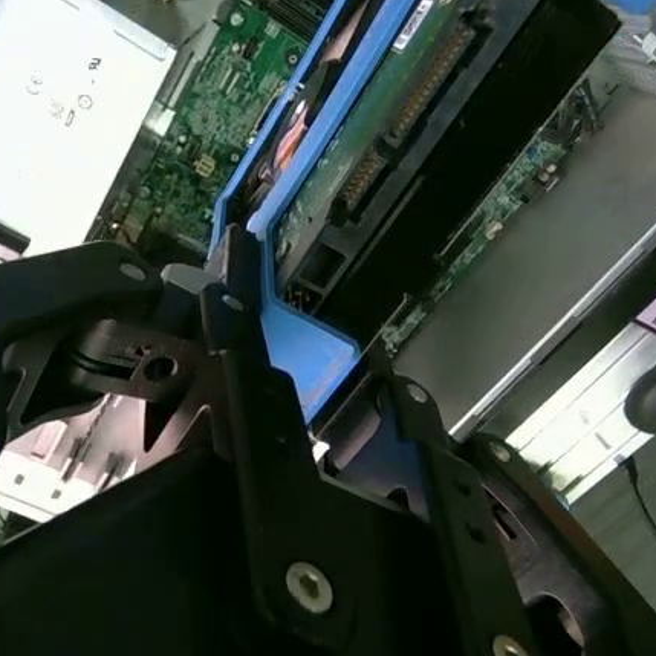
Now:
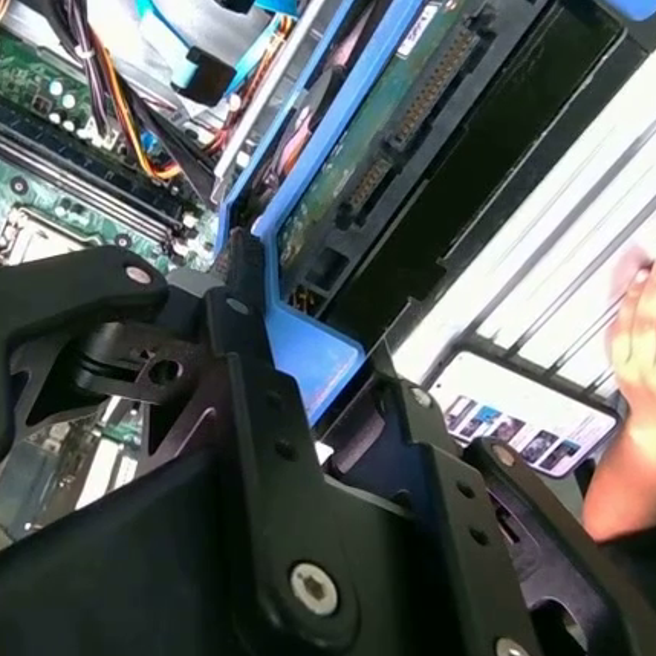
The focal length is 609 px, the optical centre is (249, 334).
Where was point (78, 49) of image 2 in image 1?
out of view
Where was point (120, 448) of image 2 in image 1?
hidden
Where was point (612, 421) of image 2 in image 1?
out of view
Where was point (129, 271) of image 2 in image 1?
on the gripper
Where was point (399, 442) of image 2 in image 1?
on the gripper
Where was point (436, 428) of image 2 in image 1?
on the gripper
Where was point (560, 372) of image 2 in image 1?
out of view
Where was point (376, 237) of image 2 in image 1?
moved
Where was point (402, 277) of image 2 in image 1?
moved
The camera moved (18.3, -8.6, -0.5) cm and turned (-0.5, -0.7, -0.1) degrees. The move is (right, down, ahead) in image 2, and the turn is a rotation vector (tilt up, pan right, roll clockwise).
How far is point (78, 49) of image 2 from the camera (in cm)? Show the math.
Same point in image 1: out of view, so can't triangulate
Depth by eye ≈ 30.0 cm
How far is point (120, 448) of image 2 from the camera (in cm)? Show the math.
Same point in image 1: hidden, so can't triangulate
Depth by eye ≈ 50.0 cm
